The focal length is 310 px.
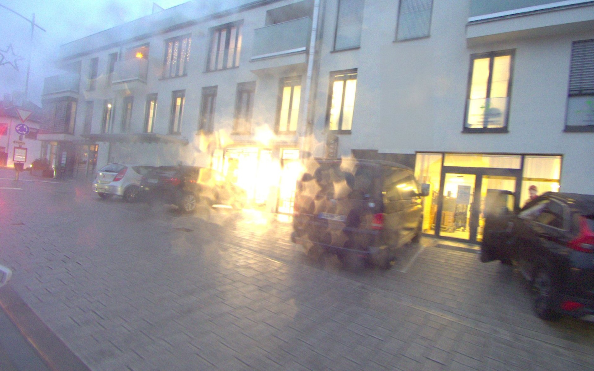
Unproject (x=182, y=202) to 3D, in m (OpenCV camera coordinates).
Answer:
(-3.69, 0.28, 9.73)

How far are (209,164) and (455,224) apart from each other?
11.5 metres

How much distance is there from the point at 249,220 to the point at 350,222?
4.99 meters

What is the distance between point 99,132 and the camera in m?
21.3

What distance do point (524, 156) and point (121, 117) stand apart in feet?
71.2

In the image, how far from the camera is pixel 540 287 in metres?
4.39

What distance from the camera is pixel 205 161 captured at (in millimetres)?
15698

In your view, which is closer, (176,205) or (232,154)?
(176,205)

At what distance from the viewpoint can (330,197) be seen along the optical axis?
552 centimetres

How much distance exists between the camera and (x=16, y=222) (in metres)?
6.79

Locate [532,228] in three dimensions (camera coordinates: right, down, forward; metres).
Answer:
(4.17, 0.60, 5.43)

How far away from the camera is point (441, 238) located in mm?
9996

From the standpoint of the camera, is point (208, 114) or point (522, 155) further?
point (208, 114)

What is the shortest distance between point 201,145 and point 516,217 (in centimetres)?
1399

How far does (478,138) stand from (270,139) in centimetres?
802

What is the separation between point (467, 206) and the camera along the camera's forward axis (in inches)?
383

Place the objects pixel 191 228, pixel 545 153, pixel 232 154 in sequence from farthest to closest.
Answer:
pixel 232 154 > pixel 545 153 > pixel 191 228

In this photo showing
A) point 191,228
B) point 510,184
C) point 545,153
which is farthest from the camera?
point 510,184

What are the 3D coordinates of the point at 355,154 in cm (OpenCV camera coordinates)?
(218, -144, 1171)

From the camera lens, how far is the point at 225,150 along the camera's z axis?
15.1m

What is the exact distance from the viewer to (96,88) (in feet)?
71.9

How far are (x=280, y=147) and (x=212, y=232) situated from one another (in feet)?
21.4

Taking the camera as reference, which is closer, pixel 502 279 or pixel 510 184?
pixel 502 279
